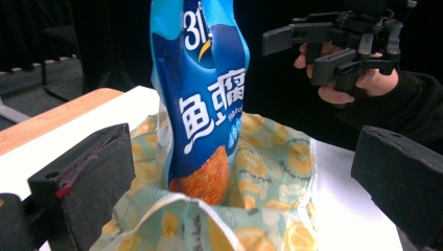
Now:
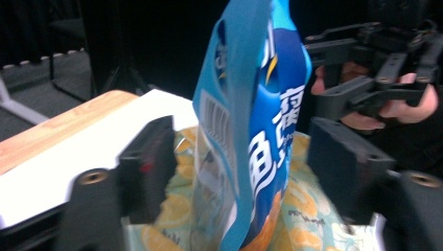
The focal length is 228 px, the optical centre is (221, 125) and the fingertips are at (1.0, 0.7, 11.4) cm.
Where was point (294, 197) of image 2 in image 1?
[246, 162]
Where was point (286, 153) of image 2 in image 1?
[234, 122]
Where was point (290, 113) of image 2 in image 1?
[235, 90]
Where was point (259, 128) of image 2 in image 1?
[194, 91]
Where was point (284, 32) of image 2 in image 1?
[225, 28]
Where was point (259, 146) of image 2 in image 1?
[196, 105]
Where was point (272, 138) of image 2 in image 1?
[208, 101]
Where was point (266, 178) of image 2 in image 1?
[204, 129]
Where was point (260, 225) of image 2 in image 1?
[199, 163]
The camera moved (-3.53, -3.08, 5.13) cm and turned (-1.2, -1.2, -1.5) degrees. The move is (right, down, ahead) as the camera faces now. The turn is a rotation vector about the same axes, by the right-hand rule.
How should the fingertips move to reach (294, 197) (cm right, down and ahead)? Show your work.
Match in image 1: (246, 162)
Lens distortion: small
Corrected for the turn = (246, 162) rotated by (1.2, 1.2, 1.5) degrees = (250, 158)
Disparity in x = 250 − 294 = -44 px
Pixels from centre = 250 − 221 = 29 px
Depth = (focal length × move right − pixels from centre × move ahead) ÷ disparity = (228 × (-3.53) − 29 × 5.13) ÷ (-44) = (-804.84 − 148.77) ÷ (-44) = -953.61 ÷ (-44) = 21.7 cm
Right of the camera = (x − centre x) × depth ÷ focal length = (294 − 221) × 21.7 ÷ 228 = 6.9 cm
Down from the camera = (y − centre y) × depth ÷ focal length = (197 − 125) × 21.7 ÷ 228 = 6.9 cm
Offset = (right, down, depth) − fingertips = (6.9, 6.9, 21.7) − (1.0, 0.7, 11.4) = (5.9, 6.2, 10.3) cm
Between the fingers? no
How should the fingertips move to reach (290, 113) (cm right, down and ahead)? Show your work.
Match in image 1: (235, 90)
Lens distortion: small
Corrected for the turn = (235, 90) rotated by (1.2, 1.2, 1.5) degrees = (241, 85)
Disparity in x = 241 − 290 = -49 px
Pixels from centre = 241 − 221 = 20 px
Depth = (focal length × move right − pixels from centre × move ahead) ÷ disparity = (228 × (-3.53) − 20 × 5.13) ÷ (-49) = (-804.84 − 102.6) ÷ (-49) = -907.44 ÷ (-49) = 18.5 cm
Right of the camera = (x − centre x) × depth ÷ focal length = (290 − 221) × 18.5 ÷ 228 = 5.6 cm
Down from the camera = (y − centre y) × depth ÷ focal length = (113 − 125) × 18.5 ÷ 228 = -1.0 cm
Offset = (right, down, depth) − fingertips = (5.6, -1.0, 18.5) − (1.0, 0.7, 11.4) = (4.6, -1.7, 7.1) cm
Between the fingers? no
